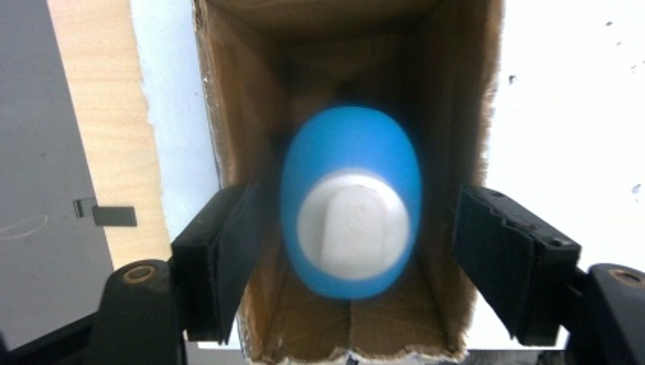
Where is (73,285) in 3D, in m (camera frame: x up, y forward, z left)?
(-0.351, 1.123, 0.855)

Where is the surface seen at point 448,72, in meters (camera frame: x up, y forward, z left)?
(0.048, 0.144, -0.055)

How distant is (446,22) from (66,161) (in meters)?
1.203

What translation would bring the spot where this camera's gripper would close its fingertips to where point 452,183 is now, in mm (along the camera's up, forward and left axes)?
(7, 11, -39)

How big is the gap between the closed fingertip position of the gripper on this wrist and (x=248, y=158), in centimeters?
5.5

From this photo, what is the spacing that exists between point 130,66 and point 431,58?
0.849 feet

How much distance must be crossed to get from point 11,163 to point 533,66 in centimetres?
136.8

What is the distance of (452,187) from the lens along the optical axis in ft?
0.408

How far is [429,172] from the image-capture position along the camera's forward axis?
16.8 centimetres

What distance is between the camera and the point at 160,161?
306 millimetres

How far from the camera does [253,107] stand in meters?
0.158

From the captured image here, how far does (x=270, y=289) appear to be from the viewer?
16.3cm

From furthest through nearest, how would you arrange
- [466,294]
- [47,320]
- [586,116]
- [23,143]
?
[47,320]
[23,143]
[586,116]
[466,294]

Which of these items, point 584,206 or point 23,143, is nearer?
point 584,206

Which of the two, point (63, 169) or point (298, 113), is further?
point (63, 169)

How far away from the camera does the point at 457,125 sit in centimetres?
13.3

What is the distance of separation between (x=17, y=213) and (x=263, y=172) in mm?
1316

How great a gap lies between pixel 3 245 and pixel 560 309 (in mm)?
1531

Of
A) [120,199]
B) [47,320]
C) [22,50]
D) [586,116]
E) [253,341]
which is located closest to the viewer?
[253,341]

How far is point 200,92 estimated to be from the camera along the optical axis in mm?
285

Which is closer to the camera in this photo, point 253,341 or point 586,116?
point 253,341

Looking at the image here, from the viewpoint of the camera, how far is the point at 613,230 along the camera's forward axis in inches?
11.30

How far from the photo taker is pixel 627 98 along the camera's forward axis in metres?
0.259

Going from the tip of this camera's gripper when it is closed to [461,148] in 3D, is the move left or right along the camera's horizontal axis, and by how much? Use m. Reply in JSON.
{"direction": "right", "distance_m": 0.045}

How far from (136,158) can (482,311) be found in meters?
0.364

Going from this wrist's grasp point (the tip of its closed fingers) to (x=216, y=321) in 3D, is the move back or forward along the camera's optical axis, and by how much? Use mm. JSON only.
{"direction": "back", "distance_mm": 42}

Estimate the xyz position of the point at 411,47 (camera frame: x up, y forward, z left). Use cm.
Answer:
(9.1, 22.2, -6.0)
